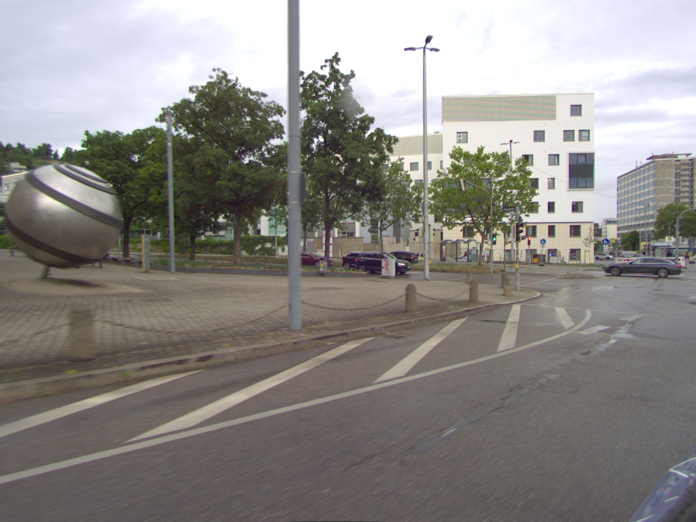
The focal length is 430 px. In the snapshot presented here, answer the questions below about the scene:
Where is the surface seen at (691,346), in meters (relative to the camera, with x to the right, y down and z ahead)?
(5.97, 1.43, 7.69)

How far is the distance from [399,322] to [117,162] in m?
28.9

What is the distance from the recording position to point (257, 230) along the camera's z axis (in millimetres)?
74851

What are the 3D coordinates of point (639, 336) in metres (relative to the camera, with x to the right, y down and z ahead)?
(5.79, 1.45, 8.75)

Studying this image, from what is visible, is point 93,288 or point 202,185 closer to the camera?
point 93,288

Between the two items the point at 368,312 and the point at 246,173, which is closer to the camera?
the point at 368,312

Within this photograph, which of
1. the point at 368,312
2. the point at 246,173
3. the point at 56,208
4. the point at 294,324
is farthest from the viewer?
the point at 246,173

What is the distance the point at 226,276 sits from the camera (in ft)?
63.1

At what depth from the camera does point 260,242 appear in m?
64.1

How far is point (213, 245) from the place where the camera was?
64.1m

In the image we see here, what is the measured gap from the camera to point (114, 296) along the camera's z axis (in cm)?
1159

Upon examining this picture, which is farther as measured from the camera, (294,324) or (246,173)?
(246,173)

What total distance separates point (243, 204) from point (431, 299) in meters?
20.9

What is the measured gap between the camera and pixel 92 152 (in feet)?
104

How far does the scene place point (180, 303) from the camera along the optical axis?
10.5 metres

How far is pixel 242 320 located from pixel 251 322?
0.96 feet

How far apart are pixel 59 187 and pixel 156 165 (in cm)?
2012

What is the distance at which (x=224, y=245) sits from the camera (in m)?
64.2

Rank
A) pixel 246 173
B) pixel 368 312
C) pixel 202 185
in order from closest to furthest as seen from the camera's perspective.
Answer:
pixel 368 312 < pixel 246 173 < pixel 202 185

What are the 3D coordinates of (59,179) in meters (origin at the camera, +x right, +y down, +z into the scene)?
(-7.96, -2.17, 11.66)

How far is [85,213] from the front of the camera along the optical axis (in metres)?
11.8

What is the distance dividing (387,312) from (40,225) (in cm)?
951

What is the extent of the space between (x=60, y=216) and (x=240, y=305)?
565 centimetres
